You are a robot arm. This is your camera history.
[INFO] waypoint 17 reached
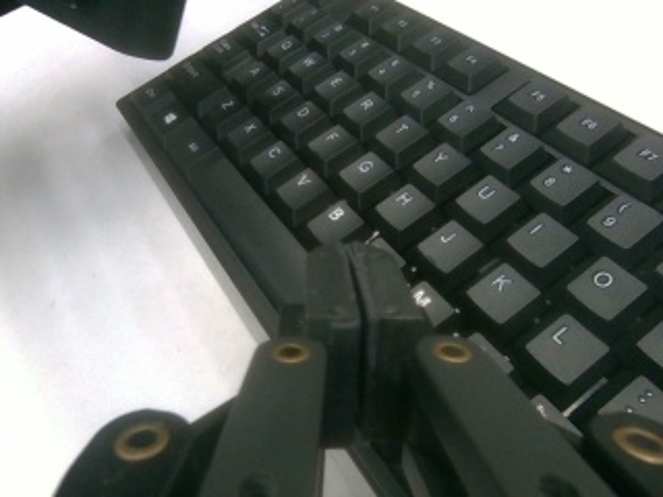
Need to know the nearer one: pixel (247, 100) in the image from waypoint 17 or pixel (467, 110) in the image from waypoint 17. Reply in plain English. Between pixel (247, 100) in the image from waypoint 17 and pixel (467, 110) in the image from waypoint 17, the one closer to the camera is pixel (467, 110) in the image from waypoint 17.
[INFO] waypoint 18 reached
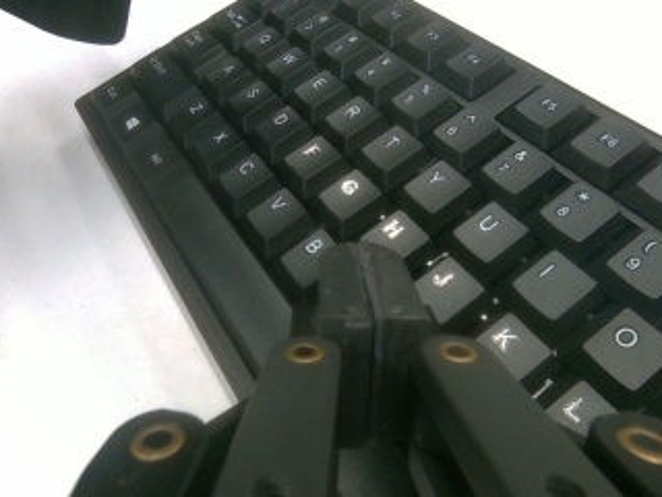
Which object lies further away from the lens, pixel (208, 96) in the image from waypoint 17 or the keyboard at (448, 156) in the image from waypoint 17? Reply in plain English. Checking pixel (208, 96) in the image from waypoint 17 against the keyboard at (448, 156) in the image from waypoint 17, the farther from the camera turns out to be pixel (208, 96) in the image from waypoint 17.
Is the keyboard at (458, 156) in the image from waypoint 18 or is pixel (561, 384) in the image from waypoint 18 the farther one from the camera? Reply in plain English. Out of the keyboard at (458, 156) in the image from waypoint 18 and pixel (561, 384) in the image from waypoint 18, the one further from the camera is the keyboard at (458, 156) in the image from waypoint 18.
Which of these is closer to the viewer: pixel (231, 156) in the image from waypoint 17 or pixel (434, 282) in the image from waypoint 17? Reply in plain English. Comparing pixel (231, 156) in the image from waypoint 17 with pixel (434, 282) in the image from waypoint 17, the nearer to the camera is pixel (434, 282) in the image from waypoint 17.
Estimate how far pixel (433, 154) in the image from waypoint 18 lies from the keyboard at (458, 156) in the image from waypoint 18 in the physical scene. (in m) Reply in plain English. The estimated distance from pixel (433, 154) in the image from waypoint 18 to the keyboard at (458, 156) in the image from waypoint 18 is 0.009 metres.
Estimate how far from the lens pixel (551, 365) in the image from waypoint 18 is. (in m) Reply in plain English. The distance between the lens and pixel (551, 365) in the image from waypoint 18 is 0.096 metres.
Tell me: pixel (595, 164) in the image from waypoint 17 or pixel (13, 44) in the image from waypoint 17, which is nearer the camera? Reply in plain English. When pixel (595, 164) in the image from waypoint 17 and pixel (13, 44) in the image from waypoint 17 are compared by distance to the camera, the closer is pixel (595, 164) in the image from waypoint 17.
